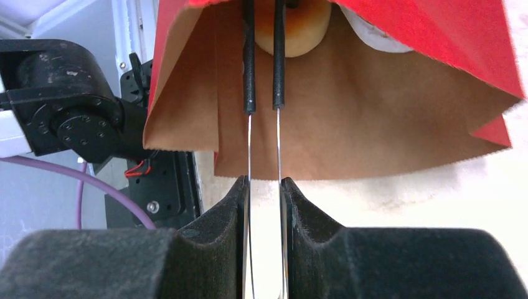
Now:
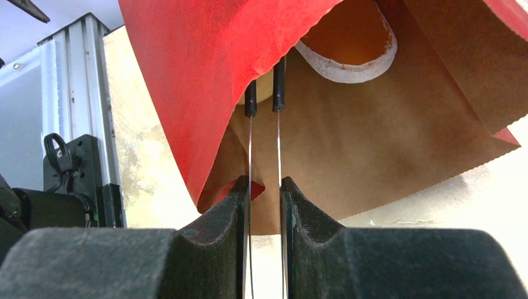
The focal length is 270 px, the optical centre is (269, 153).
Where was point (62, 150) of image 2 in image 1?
[139, 69]
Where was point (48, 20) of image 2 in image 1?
out of view
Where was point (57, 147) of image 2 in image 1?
[131, 69]
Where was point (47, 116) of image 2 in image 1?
[120, 41]
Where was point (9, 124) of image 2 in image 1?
[87, 47]
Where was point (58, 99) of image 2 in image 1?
[128, 25]
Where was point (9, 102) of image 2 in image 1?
[85, 27]
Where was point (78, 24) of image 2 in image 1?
out of view
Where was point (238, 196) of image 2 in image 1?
on the gripper
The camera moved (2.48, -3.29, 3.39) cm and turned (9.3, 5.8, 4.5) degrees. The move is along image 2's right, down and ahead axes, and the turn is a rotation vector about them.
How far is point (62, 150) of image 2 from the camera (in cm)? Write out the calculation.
Match in image 1: (139, 69)
Lens distortion: small
With the camera's turn undone = (139, 69) rotated by (-9.3, -5.8, -4.5) degrees = (104, 123)
Parallax in x = 104 − 62 = 42 px
Pixels from centre = 104 − 269 = -165 px
Depth = (focal length × move right − pixels from centre × move ahead) ÷ parallax = (270 × 2.48 − (-165) × 3.39) ÷ 42 = (669.6 − (-559.35)) ÷ 42 = 1228.95 ÷ 42 = 29.3 cm
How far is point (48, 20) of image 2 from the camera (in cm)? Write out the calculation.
Match in image 1: out of view, so can't triangulate
Depth ≈ 21.3 cm
